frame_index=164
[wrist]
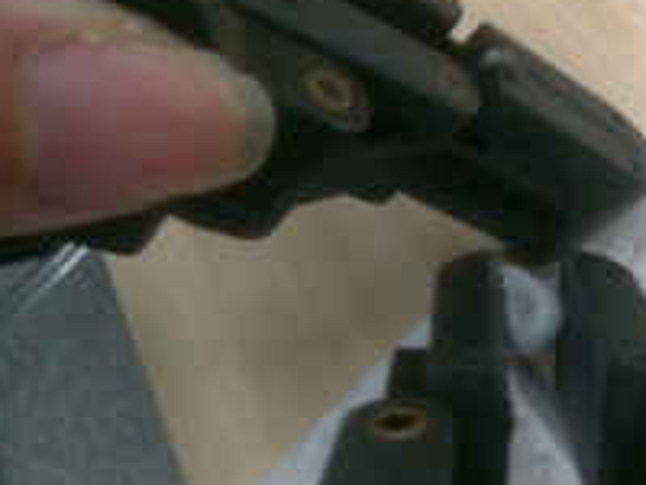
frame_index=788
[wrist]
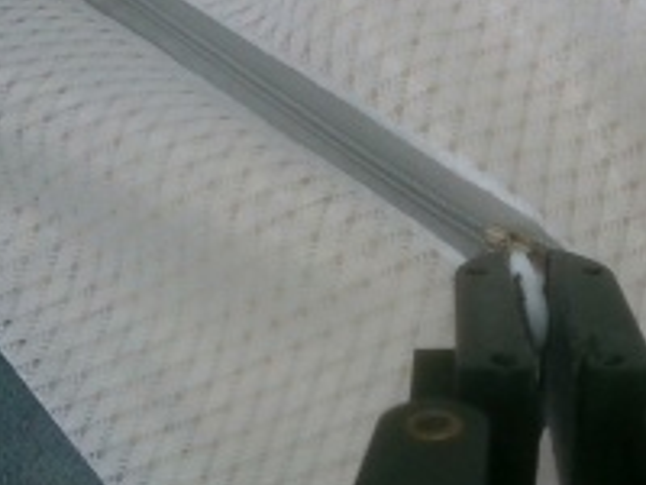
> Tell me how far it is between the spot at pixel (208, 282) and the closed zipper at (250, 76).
Roughly 55 mm
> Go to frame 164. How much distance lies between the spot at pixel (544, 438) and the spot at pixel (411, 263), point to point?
Roughly 51 mm
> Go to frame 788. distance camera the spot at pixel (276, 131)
Roughly 184 mm
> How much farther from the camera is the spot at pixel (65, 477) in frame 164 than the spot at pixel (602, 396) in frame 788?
1023 mm
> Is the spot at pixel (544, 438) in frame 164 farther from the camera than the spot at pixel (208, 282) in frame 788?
No
